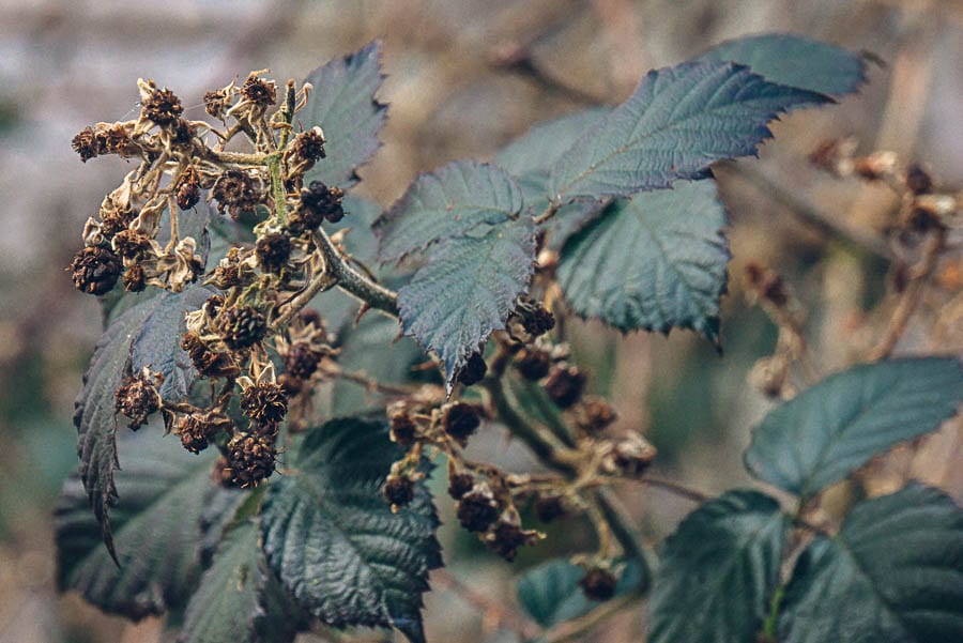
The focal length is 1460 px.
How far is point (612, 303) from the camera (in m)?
0.35
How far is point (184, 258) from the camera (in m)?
0.30
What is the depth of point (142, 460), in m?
0.40
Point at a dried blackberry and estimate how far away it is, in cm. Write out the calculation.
Position in the image: (137, 398)
Edges: (131, 428), (144, 370)
Apparent span = √((144 - 131)² + (428 - 370)²) = 59 px
Real span ≈ 1.2 cm
Distance from the camera = focal length × real span / apparent span = 1460 × 1.2 / 59 = 29.7 cm
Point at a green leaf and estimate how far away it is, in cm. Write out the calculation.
Position in the image: (674, 129)
Edges: (548, 183), (822, 95)
Apparent span = √((822 - 548)² + (183 - 95)²) = 288 px
Real span ≈ 6.5 cm
Distance from the camera = focal length × real span / apparent span = 1460 × 6.5 / 288 = 33.0 cm
